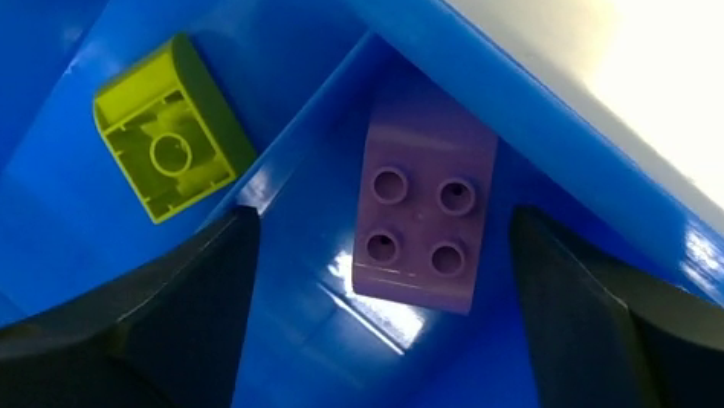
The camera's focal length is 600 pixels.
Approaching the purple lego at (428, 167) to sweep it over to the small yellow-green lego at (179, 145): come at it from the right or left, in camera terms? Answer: right
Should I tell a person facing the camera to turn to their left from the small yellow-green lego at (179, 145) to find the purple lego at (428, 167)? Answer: yes
